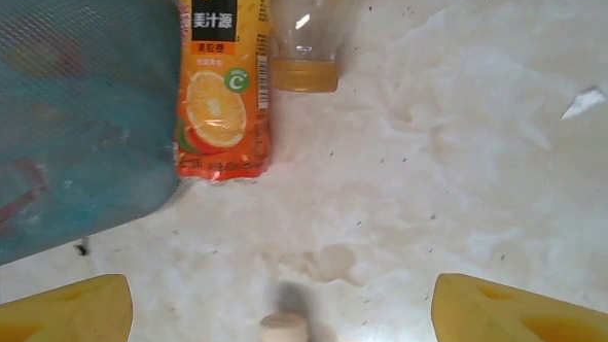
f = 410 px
Decreasing the gripper's distance from the orange juice bottle requires a lateral move to the left.
The sideways direction that takes the gripper toward the bin at (43,96) is left.
